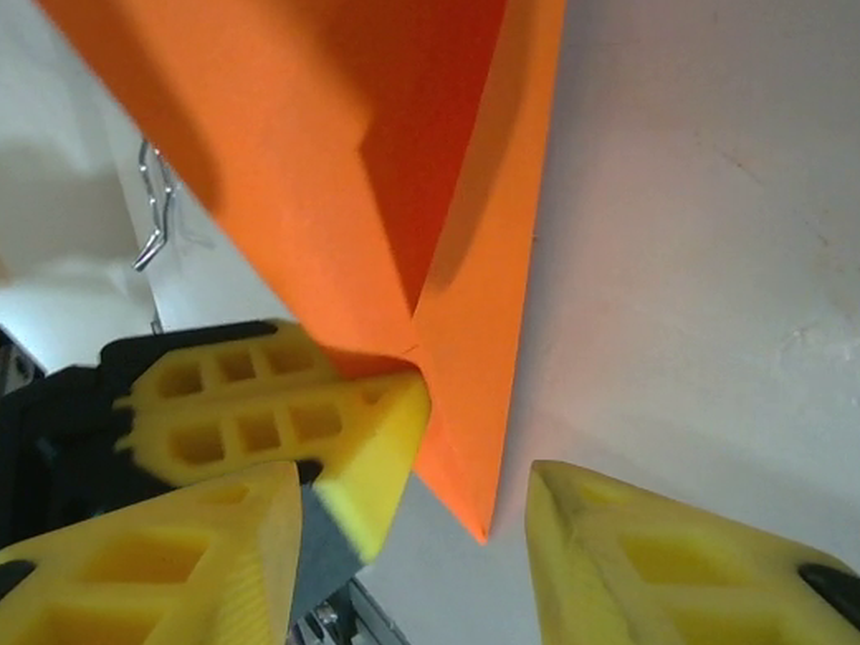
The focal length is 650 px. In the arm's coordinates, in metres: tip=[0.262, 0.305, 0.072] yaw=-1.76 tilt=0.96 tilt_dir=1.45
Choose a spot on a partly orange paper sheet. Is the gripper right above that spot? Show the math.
Partly orange paper sheet: at (329, 38)
Going straight down, the gripper lands at: (674, 348)
Gap right in the picture ≈ -0.037 m
Gap up in the picture ≈ 0.056 m
Picture right, in the arm's axes = (cos(yaw), sin(yaw)) = (cos(-1.76), sin(-1.76)) = (-0.188, -0.982)
Picture up, in the arm's axes = (-sin(yaw), cos(yaw)) = (0.982, -0.188)
Move = gap right × picture right + gap up × picture up = -0.037 × (-0.188, -0.982) + 0.056 × (0.982, -0.188) = (0.062, 0.026) m
Target = tip + move = (0.262, 0.305) + (0.062, 0.026) = (0.324, 0.331) m
Length of the move = √(0.062² + 0.026²) = 0.067 m
Lined up (within 0.02 m)? 0.067 ≥ 0.02, so no
